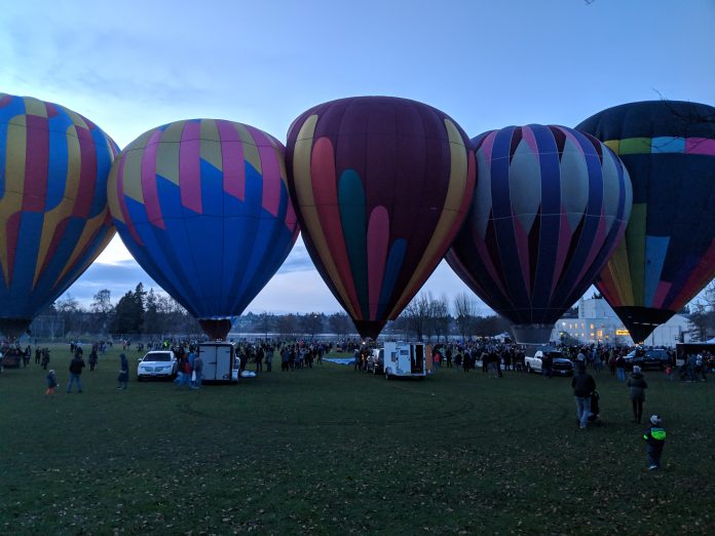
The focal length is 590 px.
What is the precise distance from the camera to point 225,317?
984 inches

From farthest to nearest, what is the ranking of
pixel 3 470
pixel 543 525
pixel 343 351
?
pixel 343 351 → pixel 3 470 → pixel 543 525

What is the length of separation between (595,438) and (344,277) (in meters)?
17.3

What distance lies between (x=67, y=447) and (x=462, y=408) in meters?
8.72

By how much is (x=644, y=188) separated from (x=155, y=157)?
2425cm

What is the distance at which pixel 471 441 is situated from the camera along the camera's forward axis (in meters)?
10.1

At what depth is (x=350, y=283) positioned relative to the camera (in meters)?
26.8

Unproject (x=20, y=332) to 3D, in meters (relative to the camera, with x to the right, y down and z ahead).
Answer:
(-15.63, 2.97, 27.50)

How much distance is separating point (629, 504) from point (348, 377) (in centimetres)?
1810

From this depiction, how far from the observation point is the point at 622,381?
73.5 feet

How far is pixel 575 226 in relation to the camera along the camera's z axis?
27.5 m

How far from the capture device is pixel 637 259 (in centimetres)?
3197

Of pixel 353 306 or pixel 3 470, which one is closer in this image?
pixel 3 470

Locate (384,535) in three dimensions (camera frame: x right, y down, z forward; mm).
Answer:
(254, 2496, 5539)

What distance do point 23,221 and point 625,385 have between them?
25.4 m

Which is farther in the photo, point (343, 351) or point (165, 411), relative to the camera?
point (343, 351)

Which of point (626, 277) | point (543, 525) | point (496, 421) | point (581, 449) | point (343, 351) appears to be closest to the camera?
point (543, 525)

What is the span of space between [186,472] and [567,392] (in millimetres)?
13462

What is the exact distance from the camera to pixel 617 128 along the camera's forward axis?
105 feet

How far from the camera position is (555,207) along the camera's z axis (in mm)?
27375

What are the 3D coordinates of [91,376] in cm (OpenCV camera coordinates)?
(-1032, 421, 2308)

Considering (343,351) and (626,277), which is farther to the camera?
(343,351)

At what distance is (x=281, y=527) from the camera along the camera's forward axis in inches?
225
